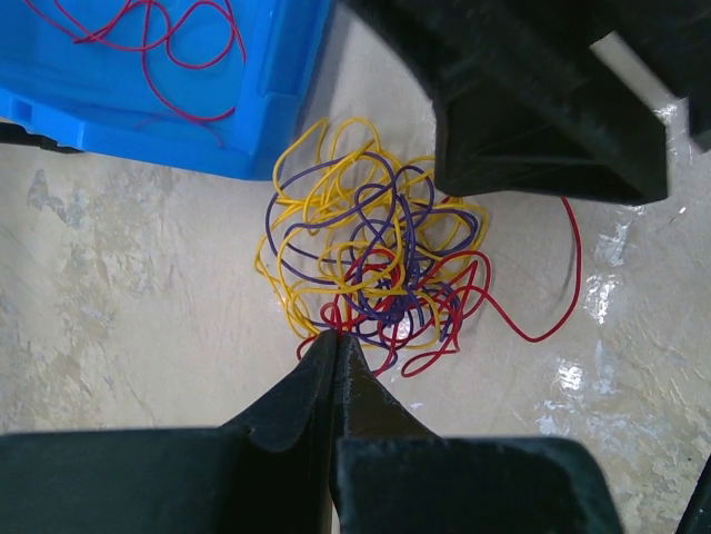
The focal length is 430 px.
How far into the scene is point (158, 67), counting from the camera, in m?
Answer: 0.265 m, roughly.
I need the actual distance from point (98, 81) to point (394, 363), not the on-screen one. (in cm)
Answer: roughly 26.3 cm
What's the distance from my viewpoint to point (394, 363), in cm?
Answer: Looks like 25.2 cm.
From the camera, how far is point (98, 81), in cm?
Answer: The depth is 28.1 cm.
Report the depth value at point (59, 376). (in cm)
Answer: It's 35.8 cm away.
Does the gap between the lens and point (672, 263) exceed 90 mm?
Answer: Yes.
